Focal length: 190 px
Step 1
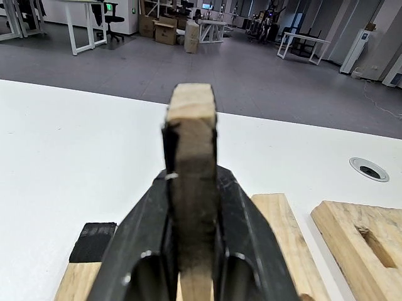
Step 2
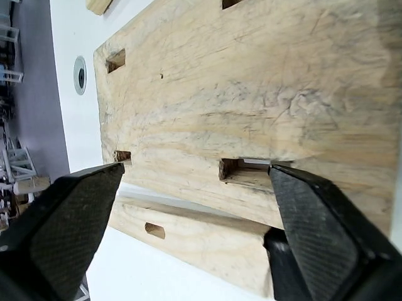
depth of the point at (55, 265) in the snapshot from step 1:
137 mm
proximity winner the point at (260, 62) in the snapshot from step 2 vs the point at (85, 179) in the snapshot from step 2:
The point at (85, 179) in the snapshot from step 2
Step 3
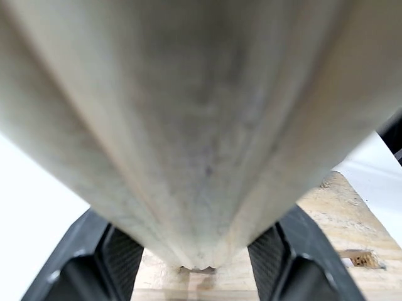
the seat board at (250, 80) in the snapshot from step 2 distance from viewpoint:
101 mm
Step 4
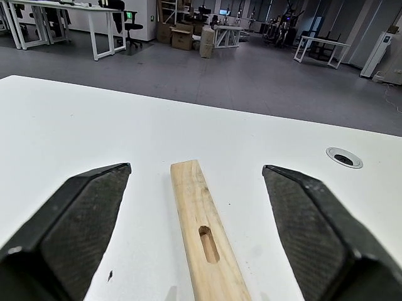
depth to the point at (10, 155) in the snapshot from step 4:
230 mm
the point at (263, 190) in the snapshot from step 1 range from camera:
233 mm
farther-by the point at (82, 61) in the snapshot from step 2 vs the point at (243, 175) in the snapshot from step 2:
159 mm
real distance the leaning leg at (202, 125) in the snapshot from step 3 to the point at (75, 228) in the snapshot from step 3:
55 mm
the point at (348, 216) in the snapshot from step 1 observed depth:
186 mm
